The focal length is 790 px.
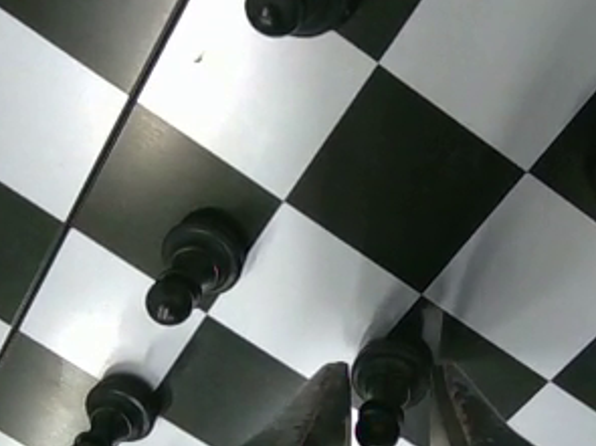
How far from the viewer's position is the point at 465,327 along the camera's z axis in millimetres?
151

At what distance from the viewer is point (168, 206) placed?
156mm

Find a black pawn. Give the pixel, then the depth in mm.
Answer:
(386, 378), 149 mm

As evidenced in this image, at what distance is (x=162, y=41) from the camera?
0.142 m

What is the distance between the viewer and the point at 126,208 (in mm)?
158

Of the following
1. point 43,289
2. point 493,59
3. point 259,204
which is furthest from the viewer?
point 43,289

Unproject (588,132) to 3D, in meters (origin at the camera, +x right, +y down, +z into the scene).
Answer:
(0.049, -0.015, 0.130)

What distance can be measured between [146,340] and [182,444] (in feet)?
0.093

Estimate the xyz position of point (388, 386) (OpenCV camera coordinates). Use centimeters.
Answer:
(1.7, 3.1, 14.8)

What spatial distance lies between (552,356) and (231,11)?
0.284 feet

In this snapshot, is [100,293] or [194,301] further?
[100,293]

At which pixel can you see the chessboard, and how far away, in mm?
(407,176), 141 mm

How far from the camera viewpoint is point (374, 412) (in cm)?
14.1

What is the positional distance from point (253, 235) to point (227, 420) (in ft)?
0.155

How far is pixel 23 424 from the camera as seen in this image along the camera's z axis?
0.191 meters

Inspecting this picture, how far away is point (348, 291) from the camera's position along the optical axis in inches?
6.05

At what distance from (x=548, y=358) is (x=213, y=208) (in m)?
0.071

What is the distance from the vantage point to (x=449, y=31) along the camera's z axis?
129 millimetres

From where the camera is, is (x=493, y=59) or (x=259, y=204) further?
(x=259, y=204)
